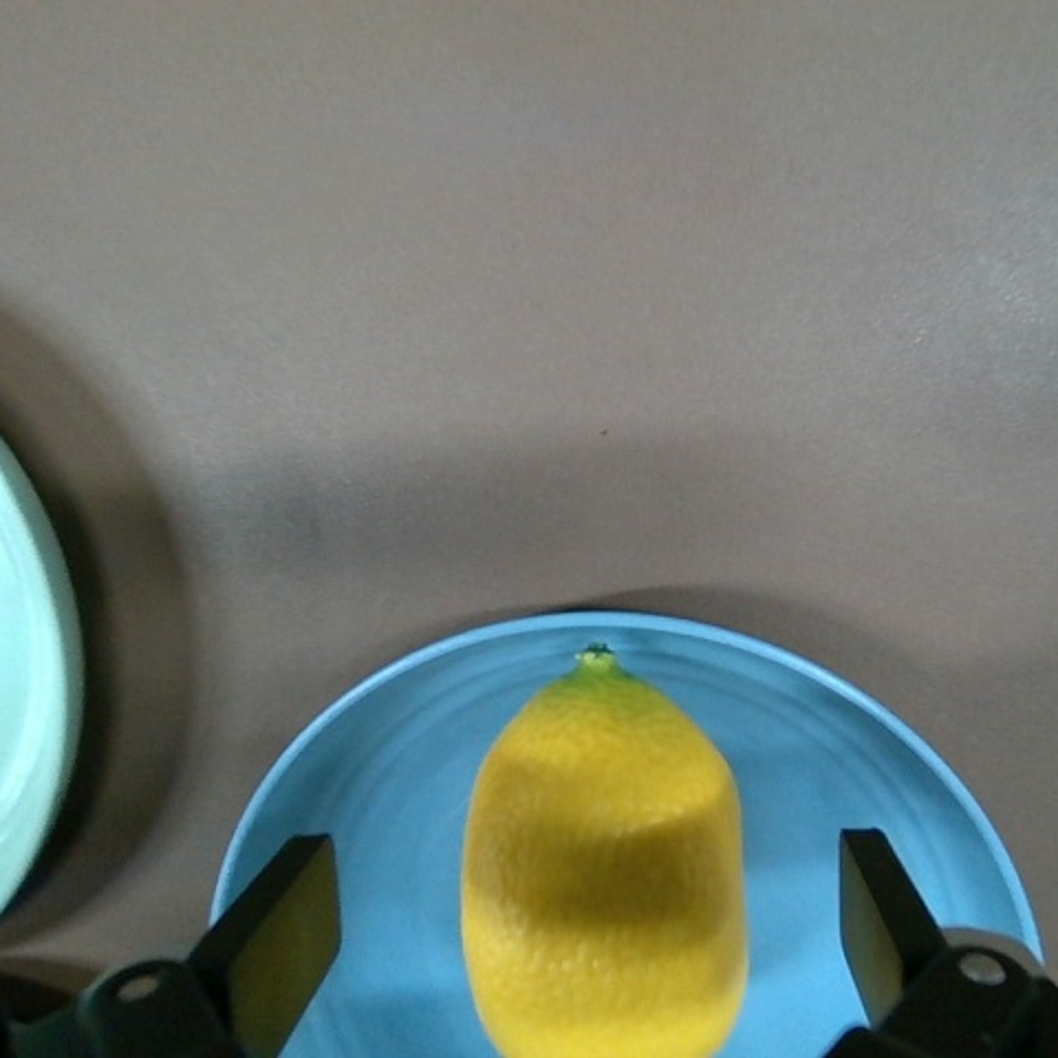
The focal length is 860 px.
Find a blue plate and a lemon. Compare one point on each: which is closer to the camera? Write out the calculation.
Blue plate: at (380, 772), depth ~ 20.1 cm
Lemon: at (605, 935), depth ~ 15.1 cm
Compare the depths: 15.1 < 20.1
Closer: lemon
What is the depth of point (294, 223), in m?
0.20
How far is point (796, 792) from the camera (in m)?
0.20
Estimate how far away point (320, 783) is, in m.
0.20
